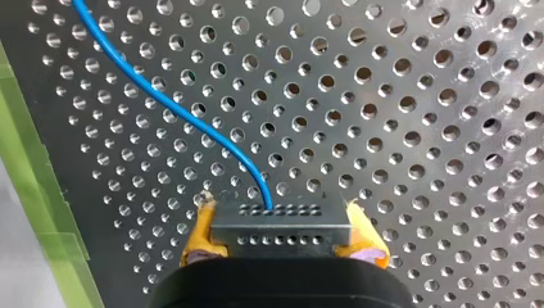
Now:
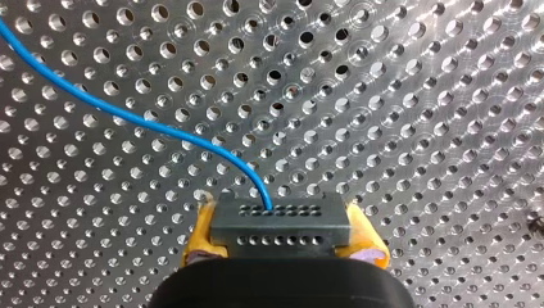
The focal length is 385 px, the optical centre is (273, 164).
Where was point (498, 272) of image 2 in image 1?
out of view
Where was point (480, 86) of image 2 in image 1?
out of view
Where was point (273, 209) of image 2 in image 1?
on the gripper
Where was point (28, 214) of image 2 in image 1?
hidden
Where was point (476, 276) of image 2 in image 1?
out of view
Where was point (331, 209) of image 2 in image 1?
on the gripper
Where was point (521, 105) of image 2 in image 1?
out of view
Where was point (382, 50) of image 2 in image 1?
out of view
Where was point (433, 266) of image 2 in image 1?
out of view
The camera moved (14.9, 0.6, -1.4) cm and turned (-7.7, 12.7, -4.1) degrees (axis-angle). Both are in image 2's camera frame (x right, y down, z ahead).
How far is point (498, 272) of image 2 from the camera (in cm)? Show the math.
Same point in image 1: out of view, so can't triangulate
Depth by eye ≈ 29.7 cm
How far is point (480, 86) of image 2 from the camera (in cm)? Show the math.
Same point in image 1: out of view, so can't triangulate
Depth by eye ≈ 22.8 cm
